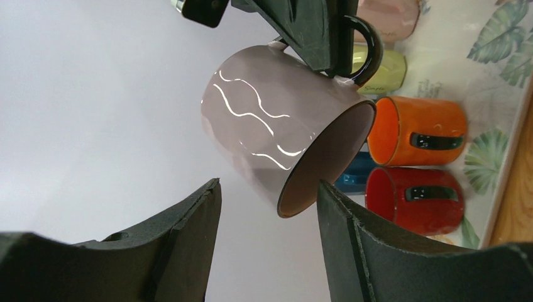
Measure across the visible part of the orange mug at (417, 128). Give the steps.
Physical size: about 7.9 cm
Opposite edges: (417, 98), (417, 165)
Size in pixels = 165 - 98 = 67 px
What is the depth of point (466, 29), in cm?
31.9
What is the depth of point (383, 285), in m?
0.064
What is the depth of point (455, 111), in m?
0.313
